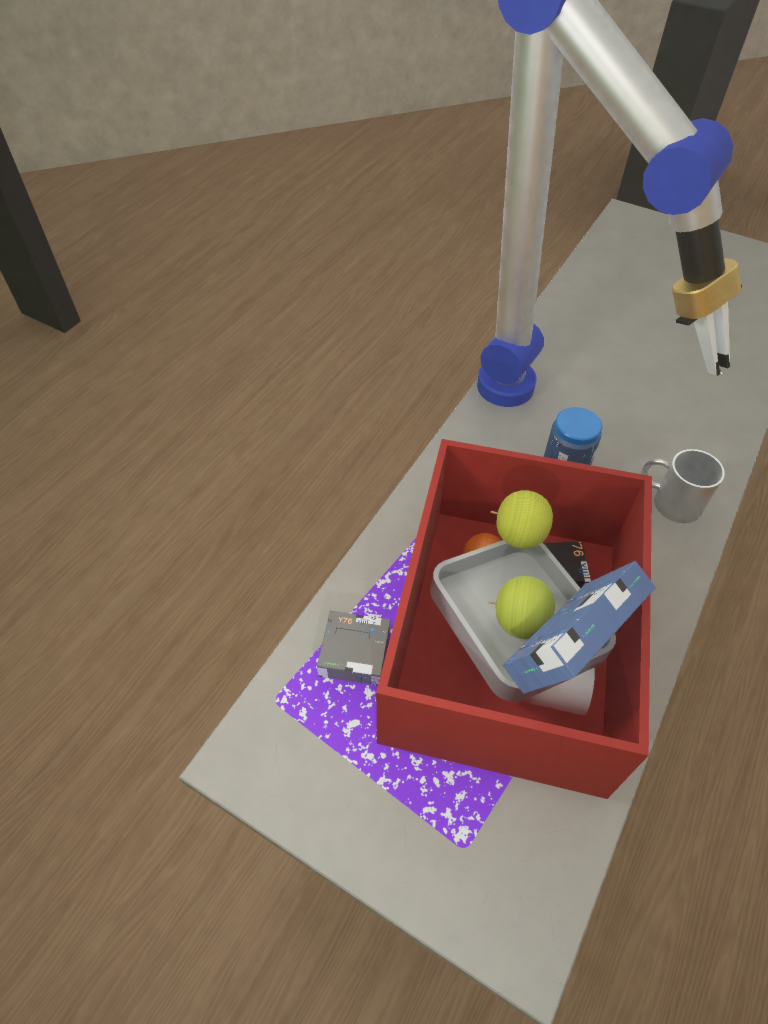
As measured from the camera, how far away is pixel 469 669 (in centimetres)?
98.9

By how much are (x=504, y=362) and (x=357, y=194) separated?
79.17 inches

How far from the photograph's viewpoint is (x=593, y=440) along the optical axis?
1.10m

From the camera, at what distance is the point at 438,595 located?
935 mm

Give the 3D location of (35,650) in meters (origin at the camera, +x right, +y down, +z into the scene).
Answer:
(-0.830, 0.330, 1.675)

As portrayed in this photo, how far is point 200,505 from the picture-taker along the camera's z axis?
1938 millimetres

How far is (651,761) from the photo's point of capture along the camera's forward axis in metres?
1.52

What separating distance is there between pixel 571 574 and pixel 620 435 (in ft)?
1.14

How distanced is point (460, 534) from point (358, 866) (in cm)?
50.6

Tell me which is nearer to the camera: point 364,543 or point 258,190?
point 364,543

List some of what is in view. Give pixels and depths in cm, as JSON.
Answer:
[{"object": "box", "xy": [579, 629], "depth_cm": 76.9}, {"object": "mug", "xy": [681, 493], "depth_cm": 110.0}]

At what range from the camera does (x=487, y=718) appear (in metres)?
0.78

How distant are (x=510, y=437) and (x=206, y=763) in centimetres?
73.6

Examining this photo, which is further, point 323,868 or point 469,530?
point 469,530

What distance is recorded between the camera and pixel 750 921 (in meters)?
1.34

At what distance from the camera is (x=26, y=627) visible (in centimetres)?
171.1

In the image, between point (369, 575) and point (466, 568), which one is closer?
point (466, 568)

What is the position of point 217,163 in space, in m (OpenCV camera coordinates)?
(-0.725, -1.518, 3.063)
